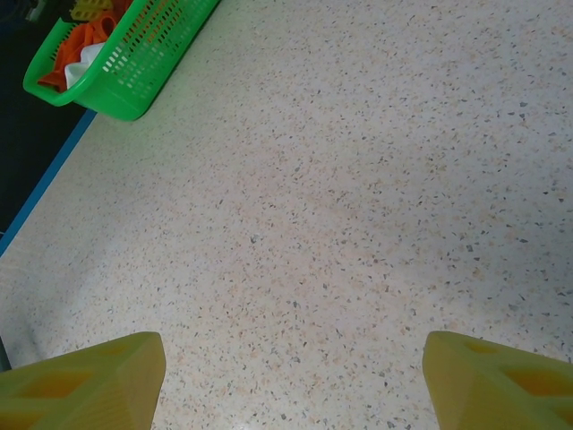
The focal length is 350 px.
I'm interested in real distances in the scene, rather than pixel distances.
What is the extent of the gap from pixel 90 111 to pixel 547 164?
0.685 metres

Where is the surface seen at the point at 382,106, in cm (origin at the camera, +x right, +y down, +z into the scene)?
(7.8, -9.3, 28.9)

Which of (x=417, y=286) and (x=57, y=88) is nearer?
(x=417, y=286)

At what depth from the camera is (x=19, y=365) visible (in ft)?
1.353

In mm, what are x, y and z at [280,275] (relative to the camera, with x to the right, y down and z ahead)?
(-6, 44, 274)

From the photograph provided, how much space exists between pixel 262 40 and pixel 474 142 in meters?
0.290

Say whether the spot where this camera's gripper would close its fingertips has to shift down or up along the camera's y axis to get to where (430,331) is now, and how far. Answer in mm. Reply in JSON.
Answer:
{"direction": "down", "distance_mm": 32}

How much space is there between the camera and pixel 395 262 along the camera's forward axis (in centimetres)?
23.3

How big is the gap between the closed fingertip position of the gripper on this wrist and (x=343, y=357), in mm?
148

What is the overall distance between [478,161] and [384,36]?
6.35 inches

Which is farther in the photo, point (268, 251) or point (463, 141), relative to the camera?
point (268, 251)

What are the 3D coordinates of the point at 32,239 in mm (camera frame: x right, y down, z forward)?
(-389, 32, 529)

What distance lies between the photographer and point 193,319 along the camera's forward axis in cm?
30.2

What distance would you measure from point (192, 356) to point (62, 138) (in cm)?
55.2

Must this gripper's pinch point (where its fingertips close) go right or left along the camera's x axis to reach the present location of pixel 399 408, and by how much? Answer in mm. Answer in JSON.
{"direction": "right", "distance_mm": 63}

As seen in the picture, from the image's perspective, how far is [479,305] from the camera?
0.198m

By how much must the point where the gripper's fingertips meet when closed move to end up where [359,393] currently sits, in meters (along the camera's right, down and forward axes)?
(0.042, 0.072, 0.119)

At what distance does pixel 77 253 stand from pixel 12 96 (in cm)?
33.1

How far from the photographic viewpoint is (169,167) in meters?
0.413

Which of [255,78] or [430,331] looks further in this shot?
[255,78]

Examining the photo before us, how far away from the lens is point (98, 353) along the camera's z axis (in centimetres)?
7.7

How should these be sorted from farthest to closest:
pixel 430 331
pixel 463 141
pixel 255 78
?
1. pixel 255 78
2. pixel 463 141
3. pixel 430 331

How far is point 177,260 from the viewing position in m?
0.342

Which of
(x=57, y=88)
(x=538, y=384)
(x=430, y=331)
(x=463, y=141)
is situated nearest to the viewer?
(x=538, y=384)

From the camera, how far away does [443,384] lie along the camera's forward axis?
82 mm

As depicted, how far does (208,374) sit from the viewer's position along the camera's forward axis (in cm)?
27.3

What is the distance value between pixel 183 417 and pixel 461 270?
22.9 cm
